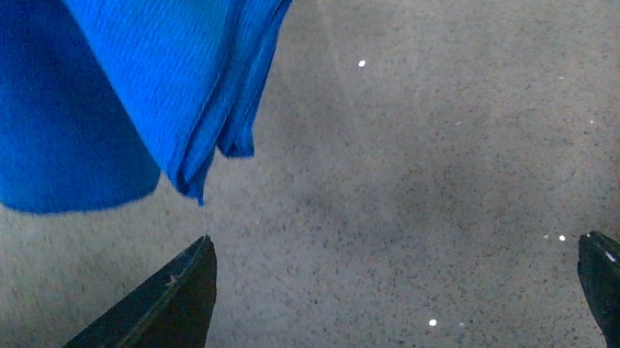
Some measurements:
<question>How far is the hanging towel at (144, 23) in front of your fingers, counting only the gripper's forward direction?</question>
<answer>Approx. 8.2 cm</answer>
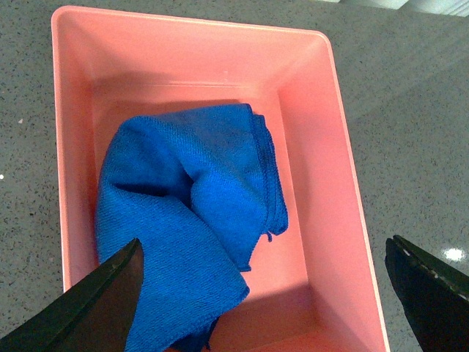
<question>How far is the towel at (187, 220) in front of your fingers, counting only the gripper's forward direction?</question>
<answer>Approx. 13.2 cm</answer>
